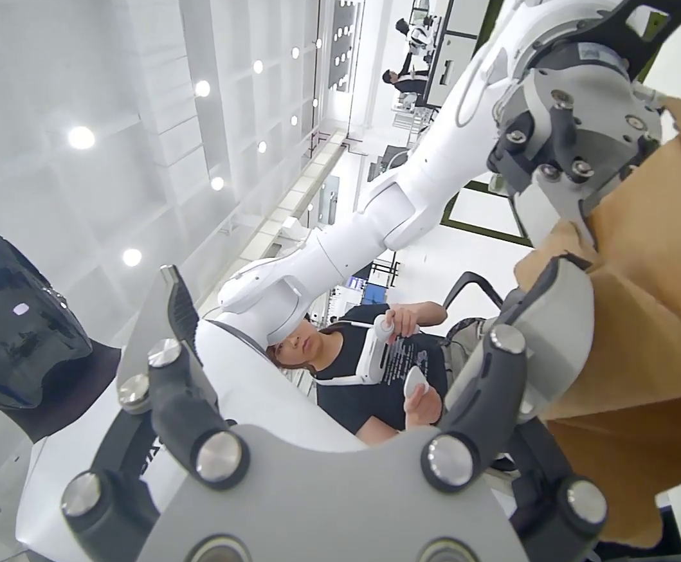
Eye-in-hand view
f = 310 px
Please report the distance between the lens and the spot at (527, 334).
about 8 cm
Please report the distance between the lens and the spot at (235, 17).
about 411 cm
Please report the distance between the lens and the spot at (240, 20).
about 419 cm
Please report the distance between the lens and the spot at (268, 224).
about 599 cm
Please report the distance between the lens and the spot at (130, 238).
about 418 cm
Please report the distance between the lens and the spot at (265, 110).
about 534 cm
